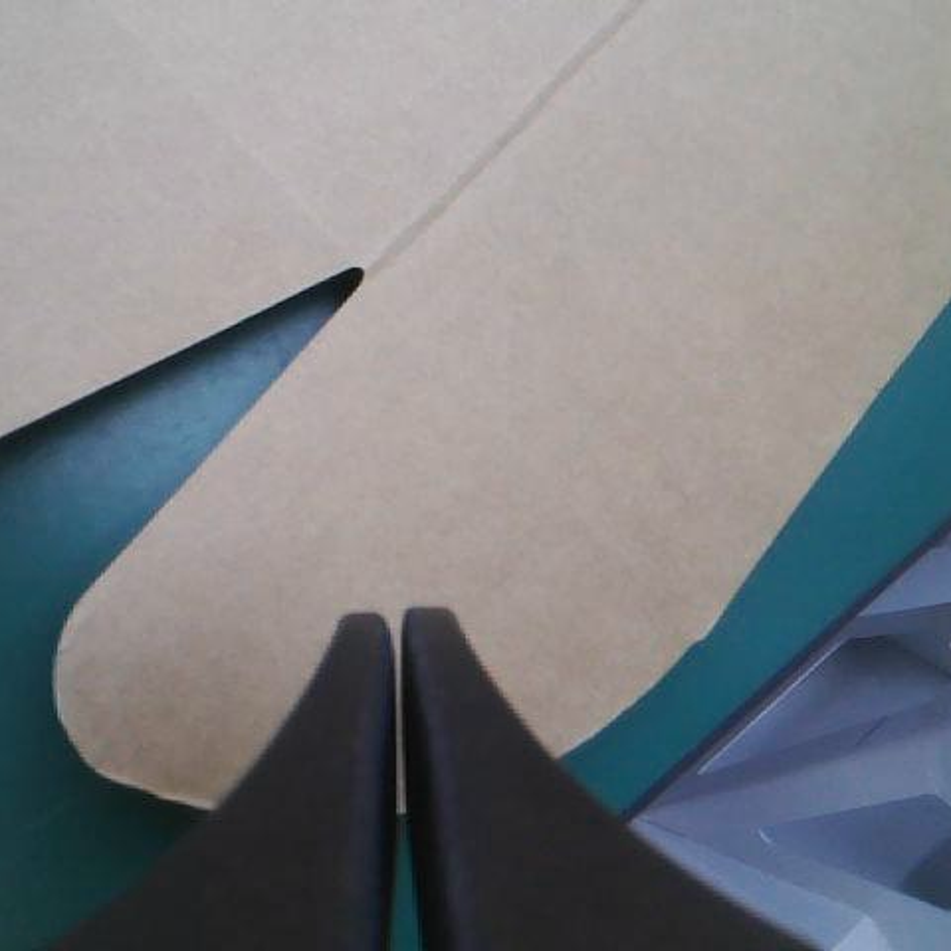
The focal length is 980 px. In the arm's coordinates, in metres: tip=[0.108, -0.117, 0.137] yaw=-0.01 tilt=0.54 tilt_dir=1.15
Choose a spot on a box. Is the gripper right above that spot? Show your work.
Box: pixel (555, 397)
Where the gripper would land: (311, 639)
Offset right in the image ≈ 0.053 m
Offset up in the image ≈ 0.049 m
Image right, in the arm's axes = (cos(yaw), sin(yaw)) = (cos(-0.01), sin(-0.01)) = (1.000, -0.010)
Image up, in the arm's axes = (-sin(yaw), cos(yaw)) = (0.010, 1.000)
Move = offset right × image right + offset up × image up = 0.053 × (1.000, -0.010) + 0.049 × (0.010, 1.000) = (0.053, 0.048) m
Target = tip + move = (0.108, -0.117) + (0.053, 0.048) = (0.161, -0.069) m
Length of the move = √(0.053² + 0.048²) = 0.072 m
Lined up (within 0.02 m)? 0.072 ≥ 0.02, so no
